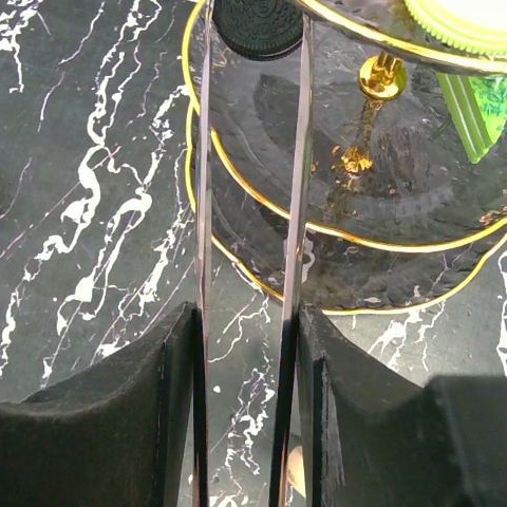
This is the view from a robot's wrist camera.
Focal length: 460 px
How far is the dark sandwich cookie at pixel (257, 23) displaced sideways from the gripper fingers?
0.5 cm to the right
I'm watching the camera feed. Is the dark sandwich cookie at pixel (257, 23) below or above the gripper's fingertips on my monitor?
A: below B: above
B: above
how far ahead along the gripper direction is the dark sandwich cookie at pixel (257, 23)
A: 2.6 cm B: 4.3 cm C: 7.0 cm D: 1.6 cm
C: 7.0 cm
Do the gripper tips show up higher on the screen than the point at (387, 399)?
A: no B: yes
B: yes
